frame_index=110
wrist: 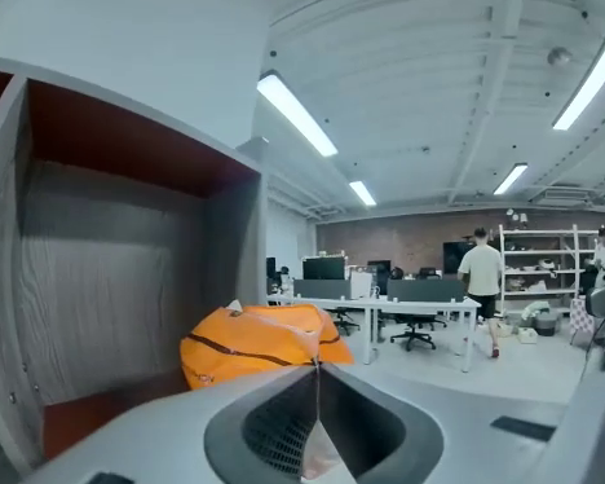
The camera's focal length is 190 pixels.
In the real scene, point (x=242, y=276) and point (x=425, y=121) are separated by 3.0 m, point to point.
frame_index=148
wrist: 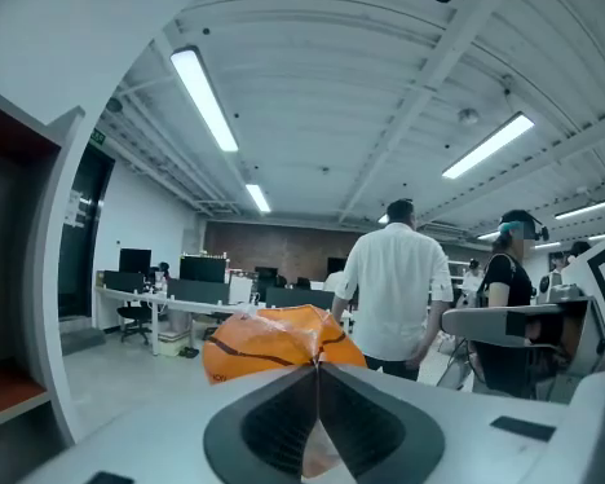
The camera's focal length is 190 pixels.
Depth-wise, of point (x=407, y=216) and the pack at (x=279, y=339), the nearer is the pack at (x=279, y=339).
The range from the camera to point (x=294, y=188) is 4.2 m.
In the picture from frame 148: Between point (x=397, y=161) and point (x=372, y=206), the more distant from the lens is point (x=372, y=206).
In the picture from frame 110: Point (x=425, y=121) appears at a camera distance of 2.1 m.
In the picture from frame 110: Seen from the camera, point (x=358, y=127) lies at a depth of 2.5 m.
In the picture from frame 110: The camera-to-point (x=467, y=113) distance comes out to 1.8 m.
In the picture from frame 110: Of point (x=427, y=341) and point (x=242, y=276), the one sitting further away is point (x=427, y=341).
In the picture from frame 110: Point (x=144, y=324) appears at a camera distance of 0.2 m.
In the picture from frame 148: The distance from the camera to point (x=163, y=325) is 2.5 m.
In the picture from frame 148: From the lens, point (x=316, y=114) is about 2.2 m away.
